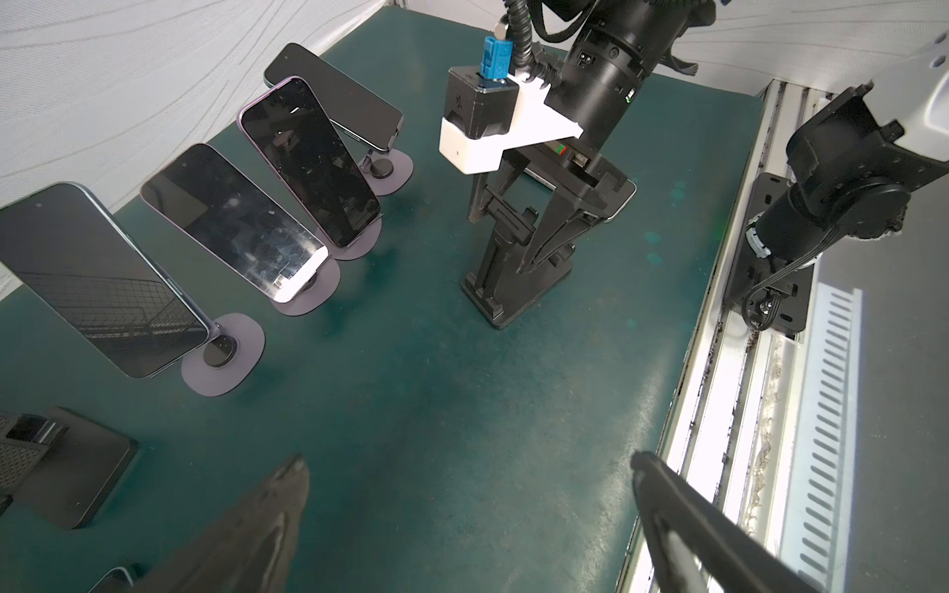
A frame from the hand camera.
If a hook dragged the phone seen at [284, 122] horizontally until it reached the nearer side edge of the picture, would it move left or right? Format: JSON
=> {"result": "left"}
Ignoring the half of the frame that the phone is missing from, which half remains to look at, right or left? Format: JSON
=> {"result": "left"}
